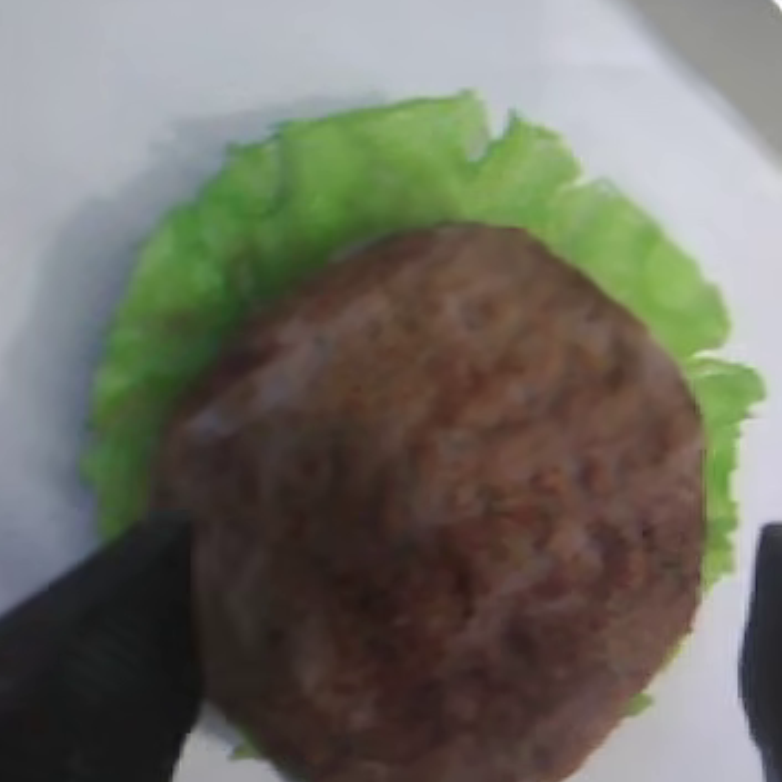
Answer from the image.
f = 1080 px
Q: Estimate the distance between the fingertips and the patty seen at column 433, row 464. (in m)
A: 0.04 m
